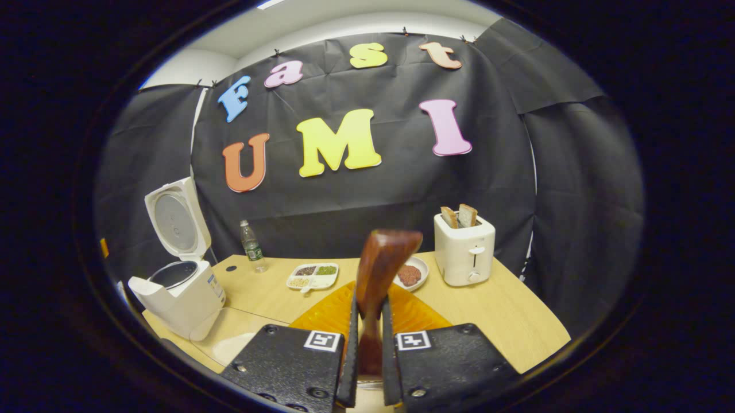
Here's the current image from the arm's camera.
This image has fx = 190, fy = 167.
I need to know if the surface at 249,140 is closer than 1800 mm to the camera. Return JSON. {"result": true}
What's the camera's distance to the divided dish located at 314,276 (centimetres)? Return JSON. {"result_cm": 53.3}
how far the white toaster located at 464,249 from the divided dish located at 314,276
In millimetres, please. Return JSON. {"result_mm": 446}
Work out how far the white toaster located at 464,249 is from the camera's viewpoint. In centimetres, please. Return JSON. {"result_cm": 35.8}
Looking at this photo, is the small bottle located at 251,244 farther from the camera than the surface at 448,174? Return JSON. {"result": false}
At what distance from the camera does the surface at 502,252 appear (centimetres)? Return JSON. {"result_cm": 72.7}
